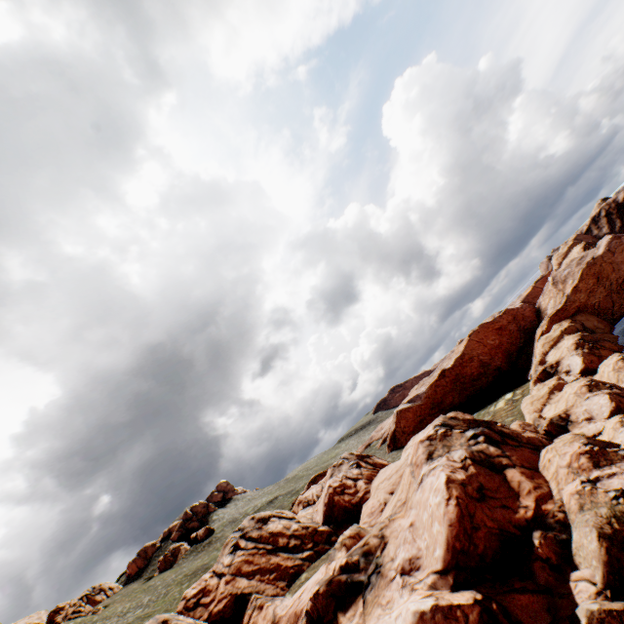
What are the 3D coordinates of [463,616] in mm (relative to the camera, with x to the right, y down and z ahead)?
(6473, 13008, 13320)

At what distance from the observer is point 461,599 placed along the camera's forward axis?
46.0 ft

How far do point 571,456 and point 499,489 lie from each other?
13.8ft

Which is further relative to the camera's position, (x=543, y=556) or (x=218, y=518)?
(x=218, y=518)

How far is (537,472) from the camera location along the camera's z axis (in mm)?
18641

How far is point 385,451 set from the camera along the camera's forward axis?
58.7 metres

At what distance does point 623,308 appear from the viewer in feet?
133

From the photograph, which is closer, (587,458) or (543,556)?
(543,556)

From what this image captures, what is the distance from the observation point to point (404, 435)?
55.4m

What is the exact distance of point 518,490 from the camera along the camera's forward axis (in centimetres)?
1770

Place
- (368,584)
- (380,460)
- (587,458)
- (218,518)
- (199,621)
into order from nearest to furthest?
(587,458) < (368,584) < (199,621) < (380,460) < (218,518)

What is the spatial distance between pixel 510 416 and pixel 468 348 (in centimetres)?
2057

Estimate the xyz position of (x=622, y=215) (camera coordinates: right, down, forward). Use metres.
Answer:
(67.87, -20.99, 68.19)

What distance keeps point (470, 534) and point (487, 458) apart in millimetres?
5827

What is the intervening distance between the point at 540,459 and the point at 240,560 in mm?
30485

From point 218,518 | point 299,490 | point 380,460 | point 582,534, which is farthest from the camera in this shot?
point 218,518

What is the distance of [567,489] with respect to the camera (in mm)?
16203

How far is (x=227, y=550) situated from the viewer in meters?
35.3

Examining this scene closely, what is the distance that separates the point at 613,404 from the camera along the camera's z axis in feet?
74.2

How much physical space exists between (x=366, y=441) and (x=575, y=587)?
64.7 m

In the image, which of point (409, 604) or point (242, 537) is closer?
point (409, 604)

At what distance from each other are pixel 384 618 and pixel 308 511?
30.3m

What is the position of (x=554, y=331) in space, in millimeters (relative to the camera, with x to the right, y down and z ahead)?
(32179, 2525, 41438)
